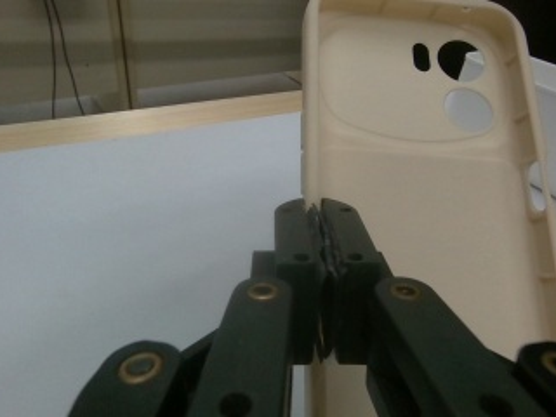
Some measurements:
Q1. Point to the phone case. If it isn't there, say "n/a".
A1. (430, 216)

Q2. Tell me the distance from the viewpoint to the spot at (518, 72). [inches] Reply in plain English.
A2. The camera is 6 inches from the spot at (518, 72).

